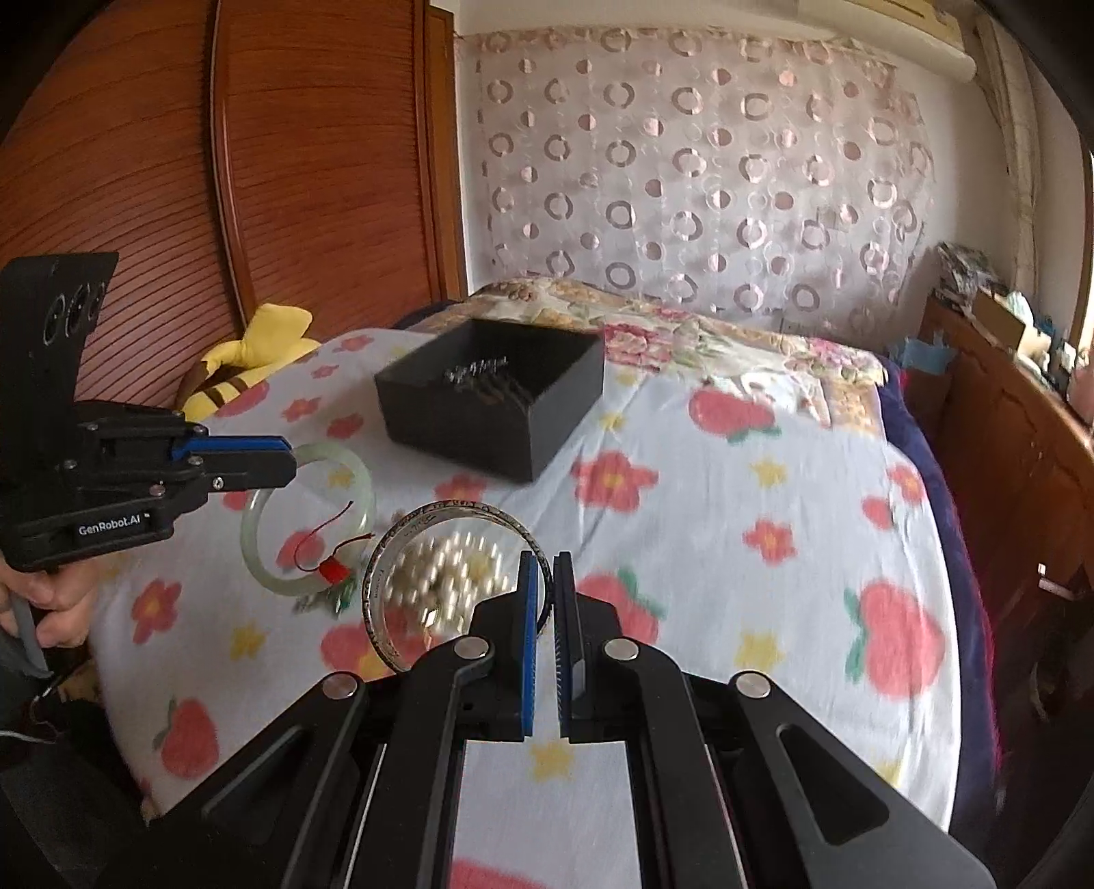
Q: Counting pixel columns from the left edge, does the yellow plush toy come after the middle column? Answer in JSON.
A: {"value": "no"}
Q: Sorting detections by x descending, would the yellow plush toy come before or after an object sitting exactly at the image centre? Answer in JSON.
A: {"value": "after"}
